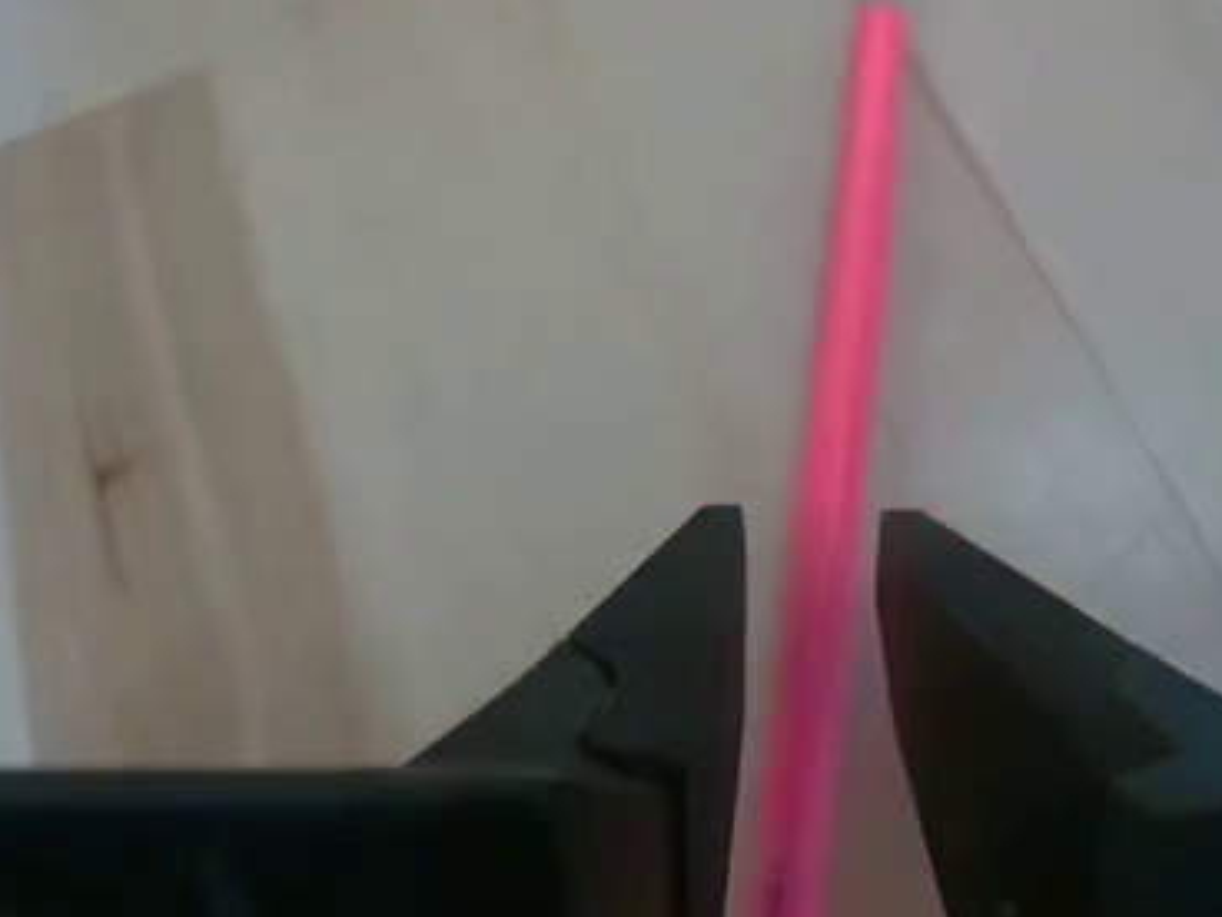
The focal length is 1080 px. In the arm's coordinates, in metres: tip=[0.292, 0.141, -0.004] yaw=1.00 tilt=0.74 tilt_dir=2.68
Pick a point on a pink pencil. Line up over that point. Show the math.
Pink pencil: at (838, 357)
Going straight down, the gripper lands at: (817, 572)
Offset right in the image ≈ 0.003 m
Offset up in the image ≈ 0.026 m
Image right, in the arm's axes = (cos(yaw), sin(yaw)) = (cos(1.00), sin(1.00)) = (0.540, 0.841)
Image up, in the arm's axes = (-sin(yaw), cos(yaw)) = (-0.841, 0.540)
Move = offset right * image right + offset up * image up = 0.003 * (0.540, 0.841) + 0.026 * (-0.841, 0.540) = (-0.020, 0.017) m
Target = tip + move = (0.292, 0.141) + (-0.020, 0.017) = (0.272, 0.158) m
Distance to move = sqrt((-0.020)^2 + 0.017^2) = 0.026 m
Lined up to begin with (within 0.02 m)? 0.026 >= 0.02, so no
